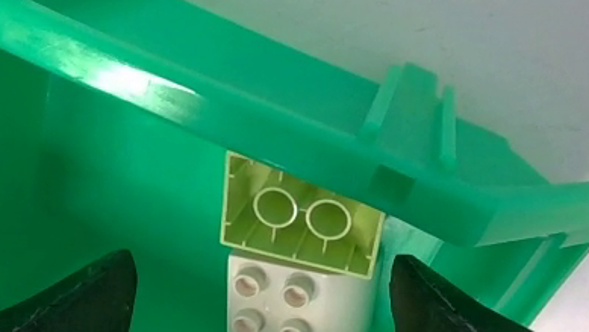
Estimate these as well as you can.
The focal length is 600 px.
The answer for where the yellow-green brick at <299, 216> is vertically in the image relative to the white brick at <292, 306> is up.
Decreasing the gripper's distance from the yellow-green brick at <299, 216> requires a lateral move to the right.
